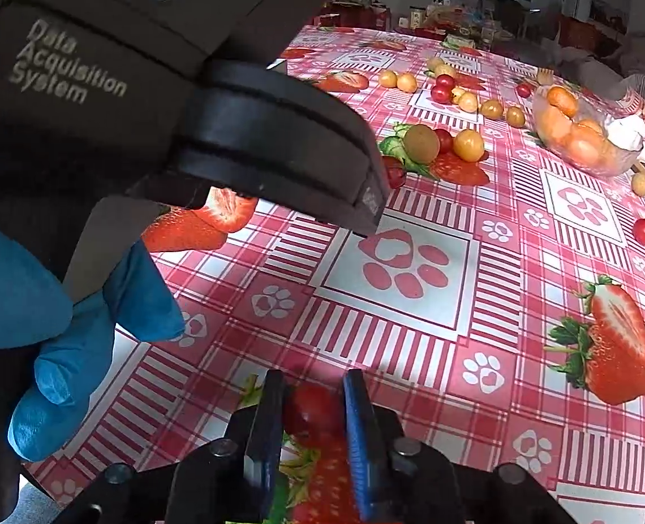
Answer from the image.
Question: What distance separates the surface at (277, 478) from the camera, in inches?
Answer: ~4.0 in

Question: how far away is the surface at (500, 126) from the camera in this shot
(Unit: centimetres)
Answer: ~29.4 cm

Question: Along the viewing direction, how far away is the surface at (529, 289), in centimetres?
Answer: ~15.8 cm

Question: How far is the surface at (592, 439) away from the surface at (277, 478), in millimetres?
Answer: ~134 mm

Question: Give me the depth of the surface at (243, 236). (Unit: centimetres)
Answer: ~18.3 cm

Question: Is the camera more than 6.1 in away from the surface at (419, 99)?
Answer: yes

